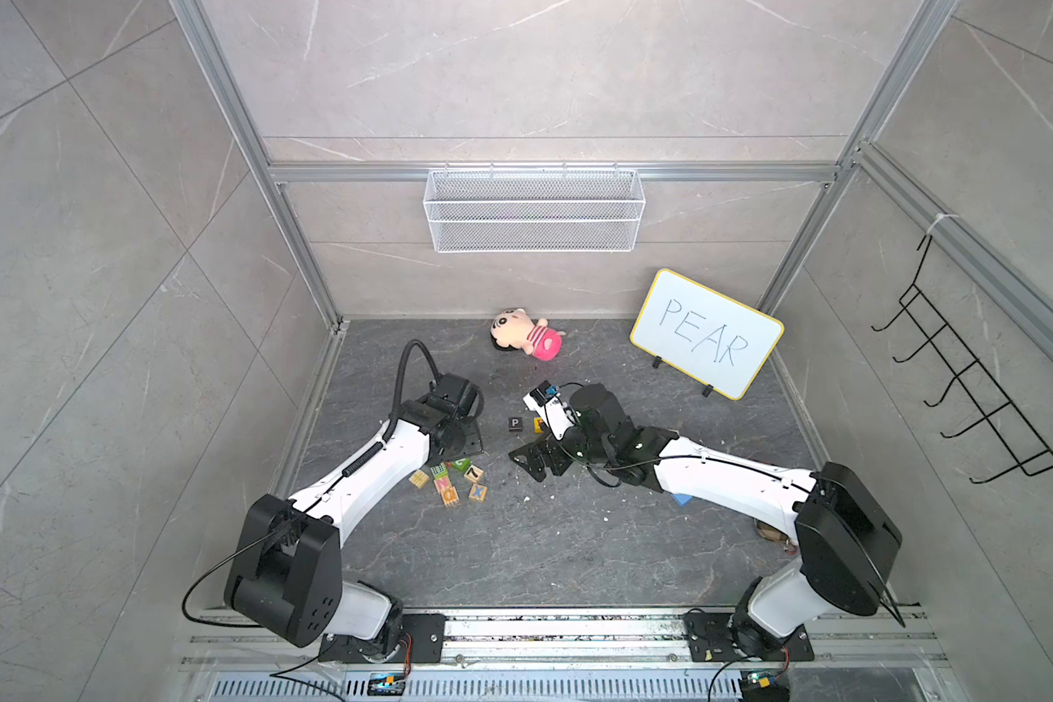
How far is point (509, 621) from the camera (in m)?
0.782
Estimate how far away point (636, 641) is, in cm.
75.9
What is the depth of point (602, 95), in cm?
83.4
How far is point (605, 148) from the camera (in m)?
0.915
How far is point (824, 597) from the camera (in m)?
0.479
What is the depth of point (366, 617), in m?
0.603
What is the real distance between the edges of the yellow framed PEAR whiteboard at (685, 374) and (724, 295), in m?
0.204
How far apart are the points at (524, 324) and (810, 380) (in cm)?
71.6
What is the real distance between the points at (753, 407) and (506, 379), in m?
0.591
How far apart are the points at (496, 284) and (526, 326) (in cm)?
15.8
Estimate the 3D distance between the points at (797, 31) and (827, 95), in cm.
14.5
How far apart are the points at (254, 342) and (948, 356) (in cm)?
126.2
